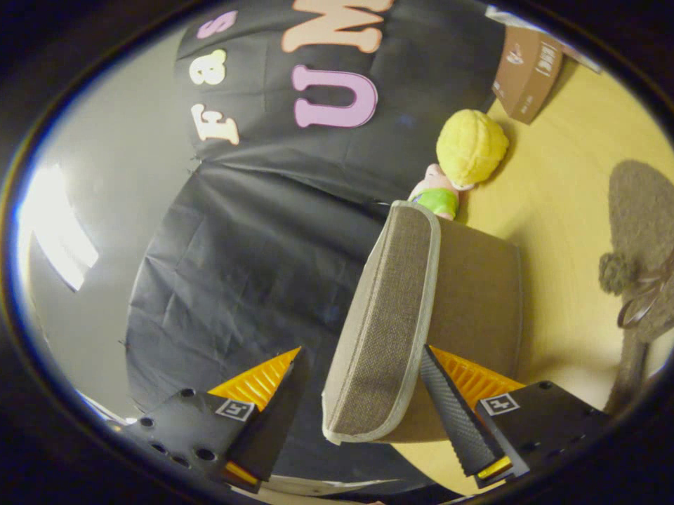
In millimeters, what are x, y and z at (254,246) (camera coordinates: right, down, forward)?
(-369, -33, 983)

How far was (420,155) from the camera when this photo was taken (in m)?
0.71

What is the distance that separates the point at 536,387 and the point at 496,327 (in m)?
0.14

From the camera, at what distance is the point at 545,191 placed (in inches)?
7.10

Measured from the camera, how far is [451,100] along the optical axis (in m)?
0.47

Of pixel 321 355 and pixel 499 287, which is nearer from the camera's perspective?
pixel 499 287

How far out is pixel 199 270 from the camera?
960mm

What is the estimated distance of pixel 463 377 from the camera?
0.285ft

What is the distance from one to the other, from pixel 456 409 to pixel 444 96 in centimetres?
78.0

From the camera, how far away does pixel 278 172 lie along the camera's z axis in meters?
1.03

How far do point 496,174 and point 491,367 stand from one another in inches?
13.70

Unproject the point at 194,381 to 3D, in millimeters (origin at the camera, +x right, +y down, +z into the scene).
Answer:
(-711, 679, 764)

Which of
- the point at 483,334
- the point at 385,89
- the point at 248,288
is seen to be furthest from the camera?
the point at 248,288

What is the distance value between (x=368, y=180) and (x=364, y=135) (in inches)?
9.12

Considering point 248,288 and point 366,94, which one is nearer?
point 366,94

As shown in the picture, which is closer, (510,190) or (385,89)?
(510,190)

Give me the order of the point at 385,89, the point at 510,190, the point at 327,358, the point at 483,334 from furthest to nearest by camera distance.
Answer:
1. the point at 327,358
2. the point at 385,89
3. the point at 510,190
4. the point at 483,334

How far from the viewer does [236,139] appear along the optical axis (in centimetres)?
94.7

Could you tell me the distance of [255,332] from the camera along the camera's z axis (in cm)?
84.5

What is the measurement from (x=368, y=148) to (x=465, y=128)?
21.75 inches

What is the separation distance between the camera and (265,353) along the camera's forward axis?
2.656 feet

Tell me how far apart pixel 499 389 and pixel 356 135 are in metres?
0.89

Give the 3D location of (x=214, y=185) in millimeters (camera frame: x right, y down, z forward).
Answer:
(-711, -438, 1135)
